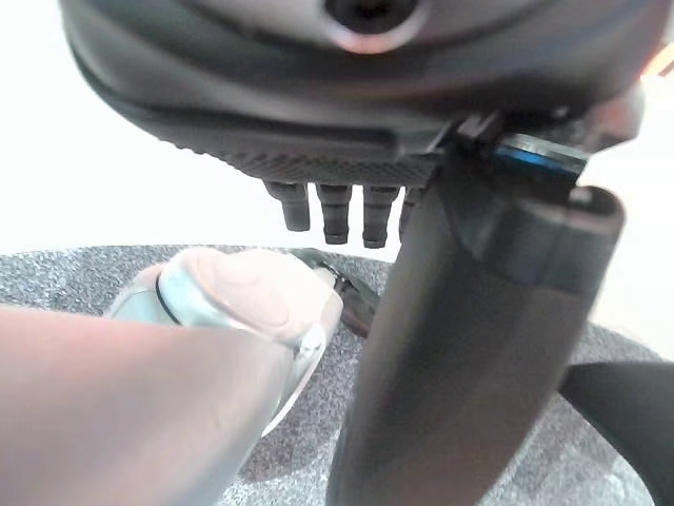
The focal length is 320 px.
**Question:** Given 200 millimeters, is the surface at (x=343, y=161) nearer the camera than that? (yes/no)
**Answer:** Yes

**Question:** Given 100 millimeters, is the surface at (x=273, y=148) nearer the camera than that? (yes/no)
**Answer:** Yes

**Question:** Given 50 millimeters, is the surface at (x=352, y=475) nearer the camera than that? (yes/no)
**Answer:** No

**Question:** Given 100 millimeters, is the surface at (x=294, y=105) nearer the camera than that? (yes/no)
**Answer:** Yes

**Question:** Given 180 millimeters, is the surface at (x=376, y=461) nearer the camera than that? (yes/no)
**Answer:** Yes

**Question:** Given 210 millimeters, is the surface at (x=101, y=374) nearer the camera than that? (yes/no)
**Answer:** Yes

